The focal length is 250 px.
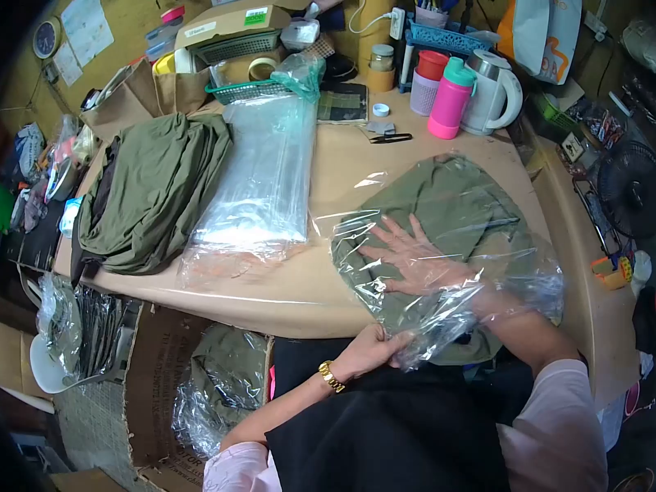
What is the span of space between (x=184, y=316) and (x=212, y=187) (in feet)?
1.70

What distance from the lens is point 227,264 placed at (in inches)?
16.10

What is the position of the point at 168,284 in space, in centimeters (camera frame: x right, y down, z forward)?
(-28.4, 6.6, 37.9)

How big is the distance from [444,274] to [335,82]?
0.63 metres

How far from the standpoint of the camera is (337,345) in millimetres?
418

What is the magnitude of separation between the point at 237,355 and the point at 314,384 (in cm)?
61.8

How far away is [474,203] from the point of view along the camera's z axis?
0.42 m

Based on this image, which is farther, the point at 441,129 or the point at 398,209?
the point at 441,129

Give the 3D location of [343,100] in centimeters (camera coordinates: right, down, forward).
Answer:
(3.2, -38.4, 58.7)

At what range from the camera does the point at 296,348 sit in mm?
440

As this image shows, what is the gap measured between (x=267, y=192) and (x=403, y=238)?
26.5 cm

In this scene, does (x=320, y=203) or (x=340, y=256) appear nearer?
(x=340, y=256)

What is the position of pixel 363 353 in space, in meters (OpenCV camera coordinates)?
(0.044, 0.142, 0.307)

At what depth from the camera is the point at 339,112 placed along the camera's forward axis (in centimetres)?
56.5

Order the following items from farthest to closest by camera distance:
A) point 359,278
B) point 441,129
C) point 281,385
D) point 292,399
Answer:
1. point 441,129
2. point 281,385
3. point 359,278
4. point 292,399

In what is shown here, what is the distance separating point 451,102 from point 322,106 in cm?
31.6

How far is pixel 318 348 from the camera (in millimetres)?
425

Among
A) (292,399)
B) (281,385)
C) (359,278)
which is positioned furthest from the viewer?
(281,385)

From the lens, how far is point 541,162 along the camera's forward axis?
0.54 metres

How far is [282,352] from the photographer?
0.45 meters

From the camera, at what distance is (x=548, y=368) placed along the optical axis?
0.20 metres

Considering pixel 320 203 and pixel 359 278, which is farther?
pixel 320 203

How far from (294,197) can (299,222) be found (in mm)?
54
